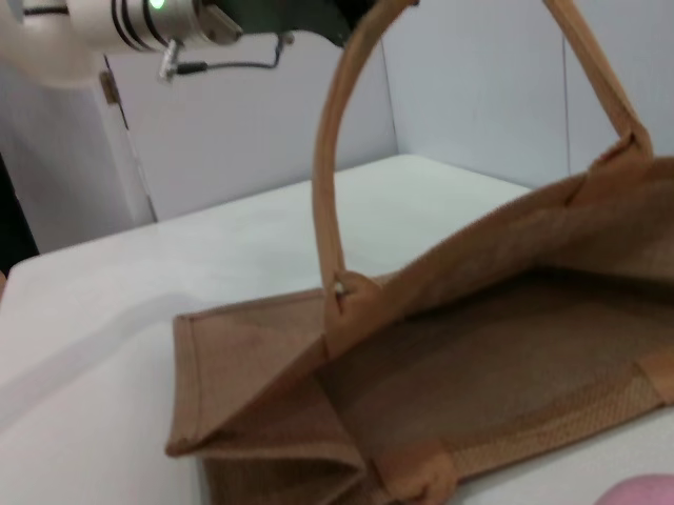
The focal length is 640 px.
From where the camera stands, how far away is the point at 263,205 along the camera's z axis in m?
0.868

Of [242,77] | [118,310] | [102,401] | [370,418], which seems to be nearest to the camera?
[370,418]

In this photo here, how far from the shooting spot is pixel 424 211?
2.329 feet

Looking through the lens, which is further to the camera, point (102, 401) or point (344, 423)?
point (102, 401)

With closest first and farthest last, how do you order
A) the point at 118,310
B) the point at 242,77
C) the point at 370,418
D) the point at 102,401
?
the point at 370,418 → the point at 102,401 → the point at 118,310 → the point at 242,77

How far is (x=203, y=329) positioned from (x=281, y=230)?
12.00 inches

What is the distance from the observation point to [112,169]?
0.848 m

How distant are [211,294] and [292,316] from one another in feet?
0.529

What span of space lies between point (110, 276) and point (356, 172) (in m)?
0.396

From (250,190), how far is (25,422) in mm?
542

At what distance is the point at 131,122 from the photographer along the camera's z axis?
846mm

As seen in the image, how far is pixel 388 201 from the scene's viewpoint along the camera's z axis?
777 millimetres

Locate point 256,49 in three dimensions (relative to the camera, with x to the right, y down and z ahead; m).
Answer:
(-0.121, -0.282, 0.885)

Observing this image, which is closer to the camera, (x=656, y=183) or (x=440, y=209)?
(x=656, y=183)

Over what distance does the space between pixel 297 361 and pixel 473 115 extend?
589 mm

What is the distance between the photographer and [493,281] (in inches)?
17.94

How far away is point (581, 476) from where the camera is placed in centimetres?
29.6

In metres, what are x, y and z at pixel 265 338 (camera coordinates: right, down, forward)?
(-0.052, 0.057, 0.427)

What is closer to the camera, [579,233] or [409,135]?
[579,233]

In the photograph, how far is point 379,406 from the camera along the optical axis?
360mm

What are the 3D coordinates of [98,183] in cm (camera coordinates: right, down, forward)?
(-34.2, -9.8, 89.5)

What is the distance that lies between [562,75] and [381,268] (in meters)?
0.270

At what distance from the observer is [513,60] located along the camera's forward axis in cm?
69.8
